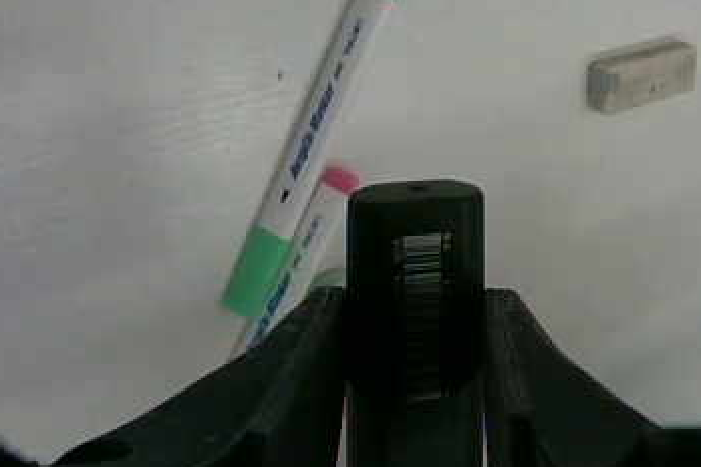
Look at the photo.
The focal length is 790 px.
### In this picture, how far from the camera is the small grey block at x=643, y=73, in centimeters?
33 cm or so.

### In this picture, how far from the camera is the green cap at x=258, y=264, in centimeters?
26 cm or so.

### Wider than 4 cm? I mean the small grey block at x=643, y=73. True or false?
false

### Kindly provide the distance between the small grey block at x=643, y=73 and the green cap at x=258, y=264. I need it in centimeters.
roughly 18 cm

